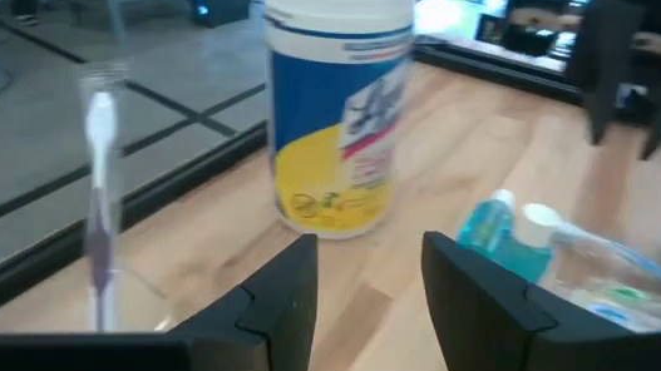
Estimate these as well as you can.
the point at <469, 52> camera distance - 713 millimetres
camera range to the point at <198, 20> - 3601 millimetres
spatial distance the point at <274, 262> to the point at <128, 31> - 3980 millimetres
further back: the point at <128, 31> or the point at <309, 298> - The point at <128, 31>
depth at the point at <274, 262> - 85 millimetres
